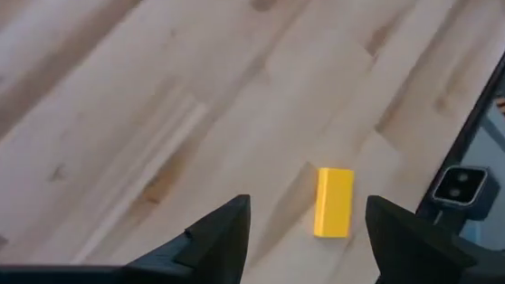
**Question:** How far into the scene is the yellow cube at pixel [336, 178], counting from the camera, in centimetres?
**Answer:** 27.1 centimetres

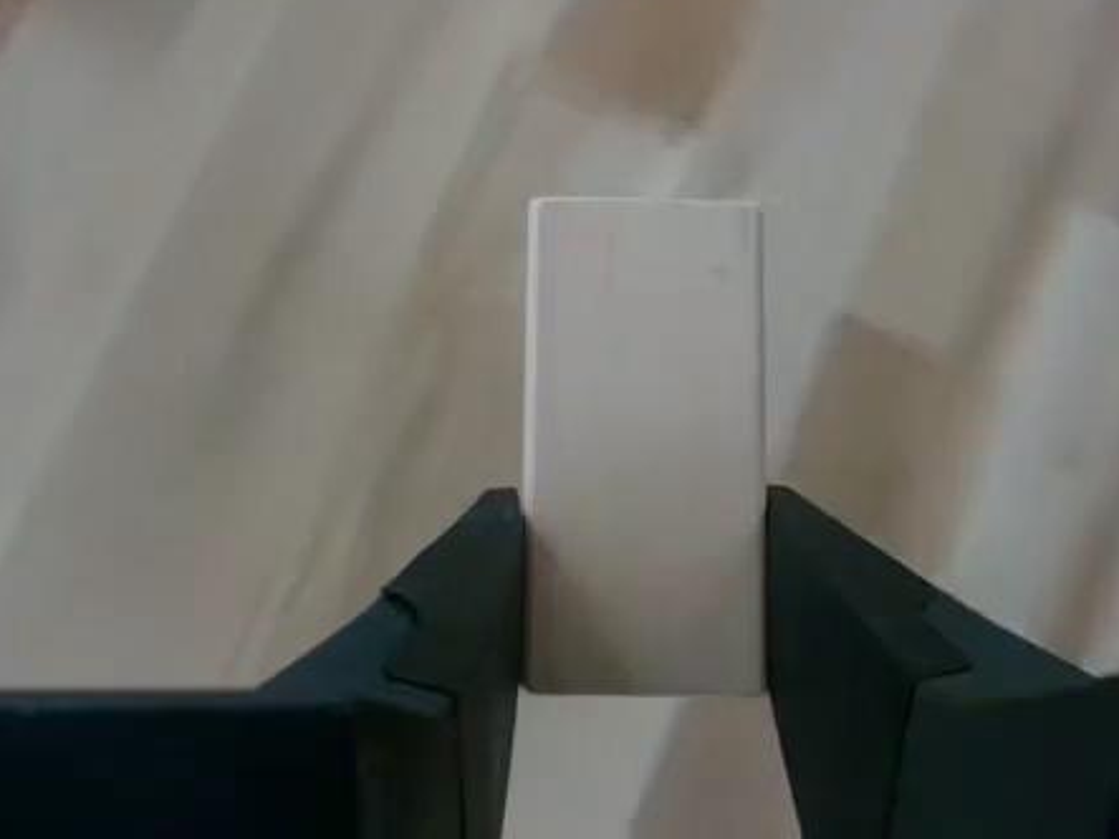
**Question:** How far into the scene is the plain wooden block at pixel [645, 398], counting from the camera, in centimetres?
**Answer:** 9.7 centimetres

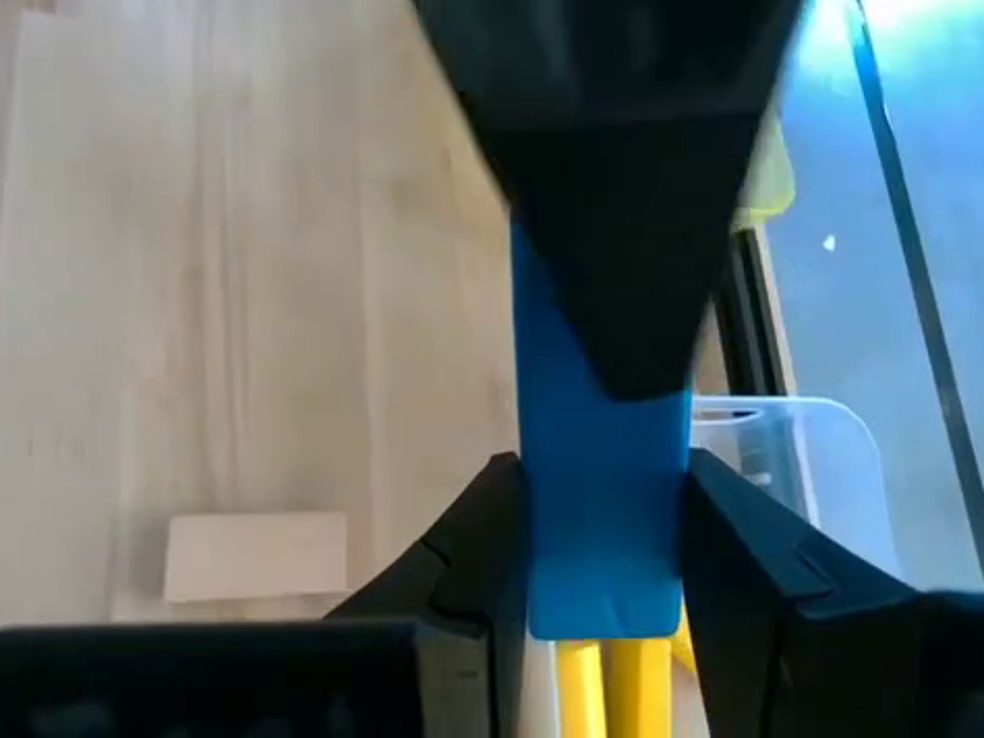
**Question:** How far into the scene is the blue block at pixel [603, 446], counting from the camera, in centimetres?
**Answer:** 9.2 centimetres

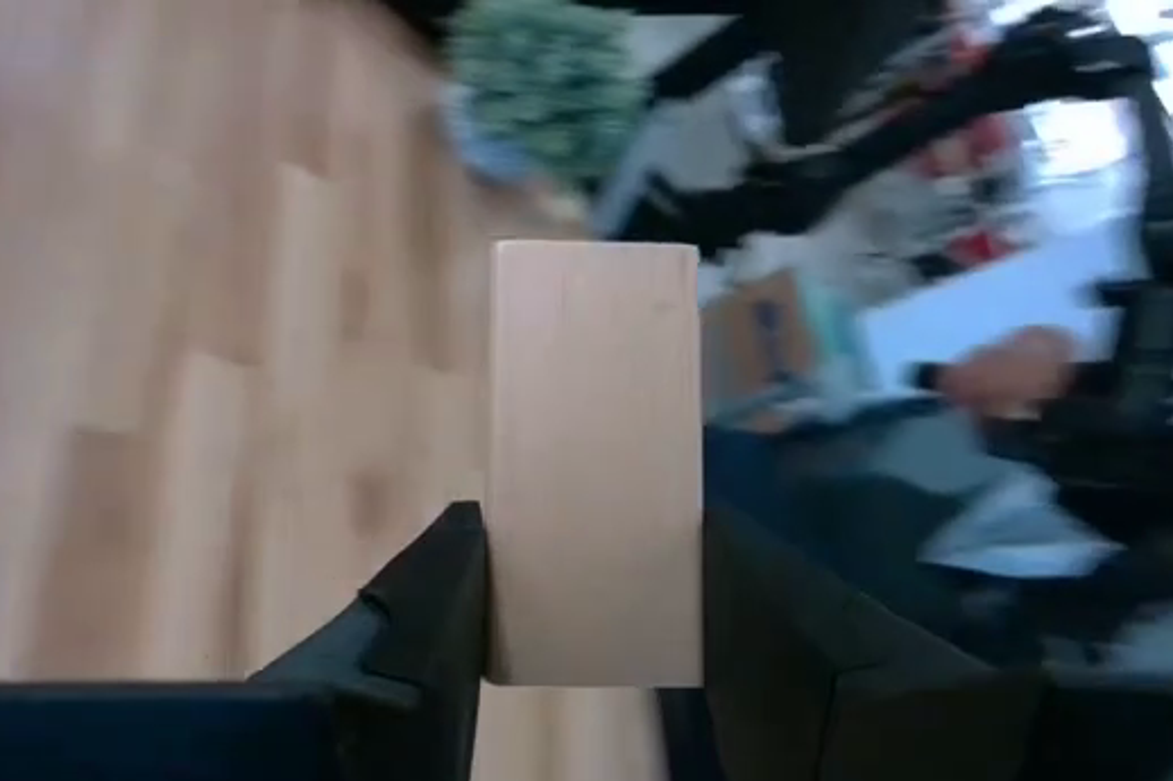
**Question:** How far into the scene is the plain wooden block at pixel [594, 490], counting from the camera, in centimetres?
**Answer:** 10.2 centimetres

